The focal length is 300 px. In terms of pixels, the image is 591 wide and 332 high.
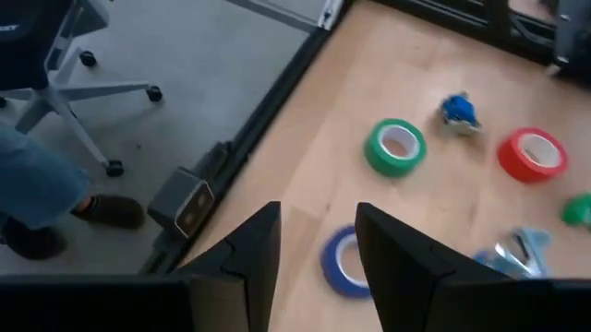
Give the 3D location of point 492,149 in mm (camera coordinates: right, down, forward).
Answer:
(236, -19, 354)

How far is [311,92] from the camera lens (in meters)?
0.371

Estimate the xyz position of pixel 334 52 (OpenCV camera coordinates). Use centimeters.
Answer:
(5.5, -15.6, 41.0)

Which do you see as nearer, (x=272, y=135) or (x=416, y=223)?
(x=416, y=223)

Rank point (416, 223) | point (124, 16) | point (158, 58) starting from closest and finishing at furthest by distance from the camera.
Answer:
point (416, 223)
point (158, 58)
point (124, 16)

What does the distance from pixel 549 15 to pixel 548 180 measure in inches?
12.19

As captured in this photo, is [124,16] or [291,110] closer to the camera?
[291,110]

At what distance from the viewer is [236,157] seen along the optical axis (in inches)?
12.41

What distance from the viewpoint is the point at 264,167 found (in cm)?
31.6

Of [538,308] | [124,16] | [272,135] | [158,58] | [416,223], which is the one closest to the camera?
[538,308]

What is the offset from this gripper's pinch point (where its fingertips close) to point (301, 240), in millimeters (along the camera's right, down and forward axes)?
(-4, 52, 173)

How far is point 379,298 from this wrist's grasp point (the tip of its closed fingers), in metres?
0.034

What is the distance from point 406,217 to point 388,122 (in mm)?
103

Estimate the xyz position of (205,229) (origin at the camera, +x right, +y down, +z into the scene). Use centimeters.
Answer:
(-8.3, 5.9, 28.0)

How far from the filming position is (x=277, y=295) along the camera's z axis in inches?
10.14

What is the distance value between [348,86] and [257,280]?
348 mm

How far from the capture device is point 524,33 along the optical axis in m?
0.426

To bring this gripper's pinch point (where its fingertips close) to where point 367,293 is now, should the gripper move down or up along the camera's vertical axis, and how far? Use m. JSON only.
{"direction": "down", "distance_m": 0.087}

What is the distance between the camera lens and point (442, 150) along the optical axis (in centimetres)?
34.6

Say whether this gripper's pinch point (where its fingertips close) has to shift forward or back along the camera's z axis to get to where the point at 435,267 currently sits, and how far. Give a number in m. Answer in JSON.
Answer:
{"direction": "back", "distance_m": 0.048}

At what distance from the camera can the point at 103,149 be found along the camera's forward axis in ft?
2.718

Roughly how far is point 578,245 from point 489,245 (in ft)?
0.318

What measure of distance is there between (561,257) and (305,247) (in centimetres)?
25.9

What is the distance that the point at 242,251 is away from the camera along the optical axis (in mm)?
69

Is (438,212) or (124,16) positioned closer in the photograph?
(438,212)

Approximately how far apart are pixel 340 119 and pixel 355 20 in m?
0.190

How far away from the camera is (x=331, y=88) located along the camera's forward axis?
0.377m
